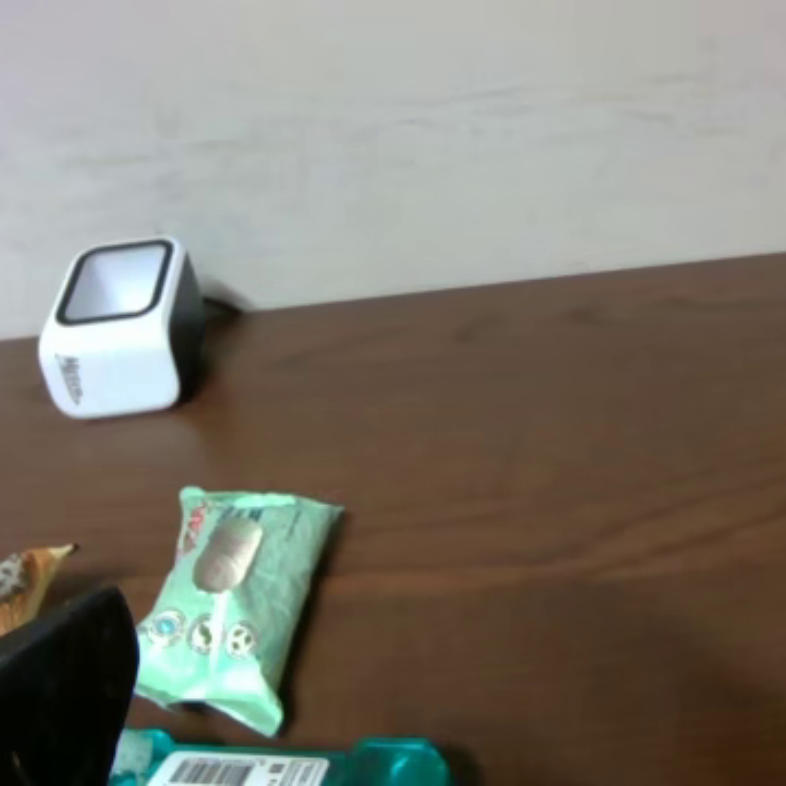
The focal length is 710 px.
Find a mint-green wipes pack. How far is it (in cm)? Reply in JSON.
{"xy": [215, 632], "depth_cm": 27.5}
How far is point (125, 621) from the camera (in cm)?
9.3
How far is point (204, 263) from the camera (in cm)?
59.2
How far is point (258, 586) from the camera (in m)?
0.29
